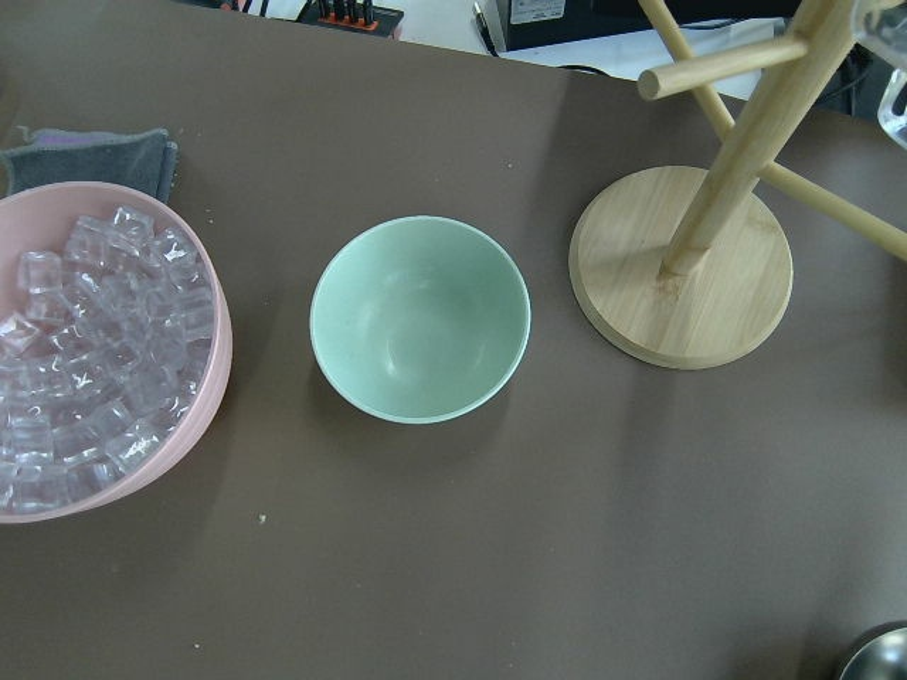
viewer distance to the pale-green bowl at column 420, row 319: 44.6 centimetres
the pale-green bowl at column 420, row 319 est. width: 13.3 centimetres
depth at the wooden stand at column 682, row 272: 43.8 centimetres
